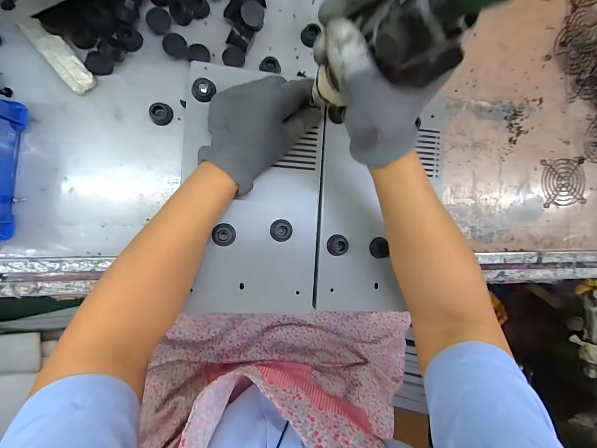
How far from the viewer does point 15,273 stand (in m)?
0.31

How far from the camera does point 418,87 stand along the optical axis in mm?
176

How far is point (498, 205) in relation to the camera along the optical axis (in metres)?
0.41

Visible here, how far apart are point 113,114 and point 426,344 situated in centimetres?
40.9

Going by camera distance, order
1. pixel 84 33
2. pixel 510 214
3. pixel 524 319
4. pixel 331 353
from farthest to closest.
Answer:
pixel 524 319
pixel 331 353
pixel 510 214
pixel 84 33

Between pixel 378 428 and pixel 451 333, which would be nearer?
pixel 451 333

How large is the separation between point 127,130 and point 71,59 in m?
0.09

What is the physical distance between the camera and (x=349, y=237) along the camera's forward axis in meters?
0.36

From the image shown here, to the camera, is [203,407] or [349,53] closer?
[349,53]

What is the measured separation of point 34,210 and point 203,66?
0.23 meters

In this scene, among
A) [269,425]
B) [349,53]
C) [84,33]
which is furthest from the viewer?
[84,33]

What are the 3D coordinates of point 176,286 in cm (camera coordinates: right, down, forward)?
(-11.5, 5.8, 28.4)

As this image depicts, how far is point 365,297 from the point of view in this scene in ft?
1.21

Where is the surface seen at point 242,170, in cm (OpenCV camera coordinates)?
(-5.3, -5.1, 28.7)

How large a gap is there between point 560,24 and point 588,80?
0.09m

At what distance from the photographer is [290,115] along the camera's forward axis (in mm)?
304

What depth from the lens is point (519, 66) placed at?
0.40m

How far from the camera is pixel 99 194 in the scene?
32.7 cm

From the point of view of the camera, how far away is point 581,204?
1.409 ft

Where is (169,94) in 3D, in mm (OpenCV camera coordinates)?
(-144, -145, 334)

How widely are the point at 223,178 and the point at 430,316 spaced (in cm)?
24.0

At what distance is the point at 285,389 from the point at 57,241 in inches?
11.22

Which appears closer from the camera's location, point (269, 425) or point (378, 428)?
point (269, 425)
